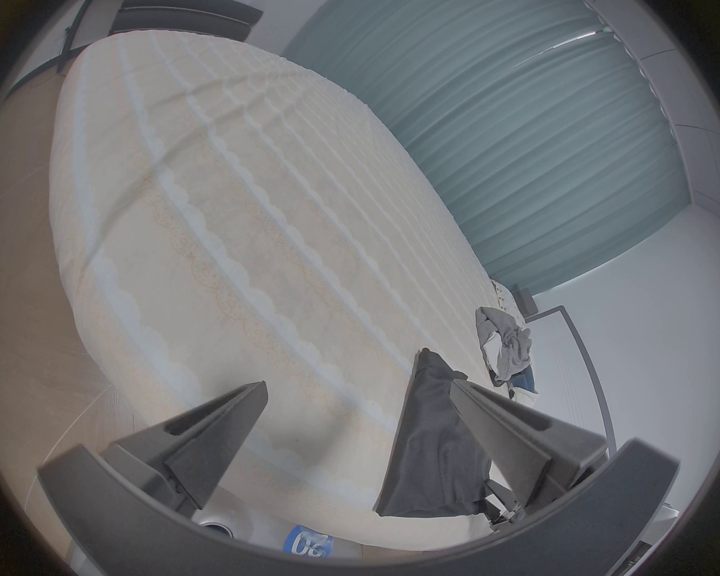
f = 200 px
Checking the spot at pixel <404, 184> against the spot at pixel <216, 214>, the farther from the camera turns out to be the spot at pixel <404, 184>.
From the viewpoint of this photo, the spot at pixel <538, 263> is 1328 mm away.
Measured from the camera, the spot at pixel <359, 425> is 158 mm away.
